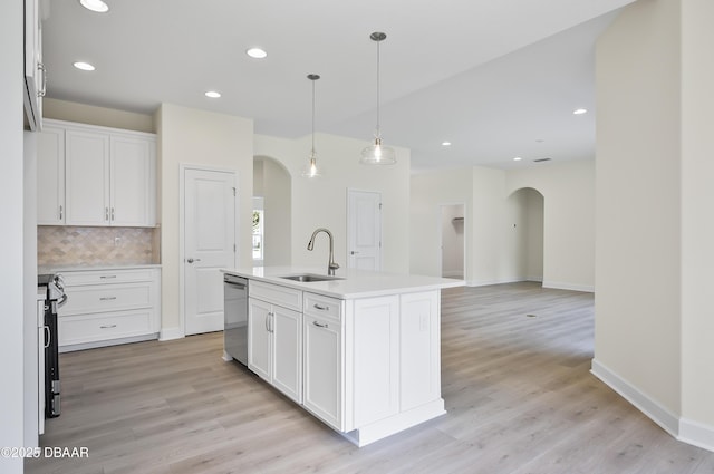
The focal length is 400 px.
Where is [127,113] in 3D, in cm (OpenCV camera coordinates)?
(-280, -151, 486)

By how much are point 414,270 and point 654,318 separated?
8.00 meters

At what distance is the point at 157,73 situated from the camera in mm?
3709

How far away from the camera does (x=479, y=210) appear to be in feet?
30.6

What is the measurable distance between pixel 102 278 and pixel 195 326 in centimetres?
114

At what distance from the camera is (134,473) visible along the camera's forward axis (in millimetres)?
2023

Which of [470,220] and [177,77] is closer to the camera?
[177,77]

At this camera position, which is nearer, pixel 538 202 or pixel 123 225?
pixel 123 225

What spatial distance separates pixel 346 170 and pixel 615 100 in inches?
170

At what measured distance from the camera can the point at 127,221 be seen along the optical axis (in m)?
4.55

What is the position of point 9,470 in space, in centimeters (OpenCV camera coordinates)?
(-97, 65, 111)

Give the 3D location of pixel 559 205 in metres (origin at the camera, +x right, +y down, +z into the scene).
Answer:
(4.57, -0.70, 8.96)

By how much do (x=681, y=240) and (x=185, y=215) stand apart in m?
4.60

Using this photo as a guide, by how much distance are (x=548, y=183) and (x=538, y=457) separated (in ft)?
26.7

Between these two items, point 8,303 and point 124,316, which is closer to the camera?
point 8,303

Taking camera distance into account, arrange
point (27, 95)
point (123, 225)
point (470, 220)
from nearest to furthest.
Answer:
point (27, 95) < point (123, 225) < point (470, 220)

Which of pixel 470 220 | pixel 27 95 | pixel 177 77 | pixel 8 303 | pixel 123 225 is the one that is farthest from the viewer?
pixel 470 220

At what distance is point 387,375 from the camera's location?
7.89 ft

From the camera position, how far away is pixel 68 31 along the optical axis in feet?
9.78

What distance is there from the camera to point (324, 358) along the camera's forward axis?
238 cm

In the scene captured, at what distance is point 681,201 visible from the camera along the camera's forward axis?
7.89ft

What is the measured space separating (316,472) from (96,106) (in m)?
4.74

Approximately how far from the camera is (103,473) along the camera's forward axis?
2025 mm
